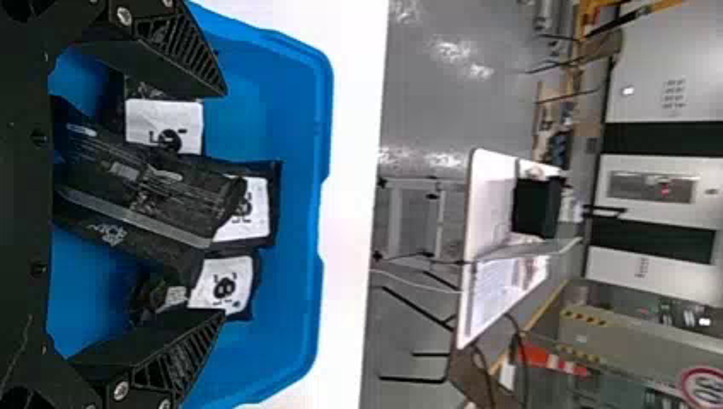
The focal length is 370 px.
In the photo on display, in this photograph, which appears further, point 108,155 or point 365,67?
point 365,67

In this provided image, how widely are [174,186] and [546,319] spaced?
7515mm

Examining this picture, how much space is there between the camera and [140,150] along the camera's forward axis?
23.9cm

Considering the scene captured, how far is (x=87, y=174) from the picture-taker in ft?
0.727

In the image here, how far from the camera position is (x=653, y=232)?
300.65 inches

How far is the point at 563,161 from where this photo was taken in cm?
493.6

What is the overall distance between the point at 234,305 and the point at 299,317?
67mm

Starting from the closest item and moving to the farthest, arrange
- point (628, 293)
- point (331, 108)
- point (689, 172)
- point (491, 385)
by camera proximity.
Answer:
point (331, 108) → point (491, 385) → point (689, 172) → point (628, 293)

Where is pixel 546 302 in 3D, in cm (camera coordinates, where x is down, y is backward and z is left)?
(170.7, -628.8, -316.3)

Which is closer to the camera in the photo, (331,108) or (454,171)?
(331,108)

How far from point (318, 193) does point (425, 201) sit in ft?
6.518

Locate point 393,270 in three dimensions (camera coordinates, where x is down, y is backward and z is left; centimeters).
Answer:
(38.3, -210.8, -17.7)

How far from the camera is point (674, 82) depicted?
22.602 feet

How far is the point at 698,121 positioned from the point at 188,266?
9.292m

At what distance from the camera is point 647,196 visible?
7.594m

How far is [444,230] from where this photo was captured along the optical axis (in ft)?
8.760

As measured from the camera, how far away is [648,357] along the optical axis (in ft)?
20.957

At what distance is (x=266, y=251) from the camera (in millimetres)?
395

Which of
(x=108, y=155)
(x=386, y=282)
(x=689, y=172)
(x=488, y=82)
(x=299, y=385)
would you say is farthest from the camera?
(x=689, y=172)

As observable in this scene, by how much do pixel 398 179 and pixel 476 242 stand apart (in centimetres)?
35.9

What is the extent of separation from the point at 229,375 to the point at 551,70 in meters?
5.007

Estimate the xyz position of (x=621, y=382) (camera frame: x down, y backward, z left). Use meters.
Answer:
(4.301, -8.730, -6.205)

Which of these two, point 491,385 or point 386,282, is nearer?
point 491,385
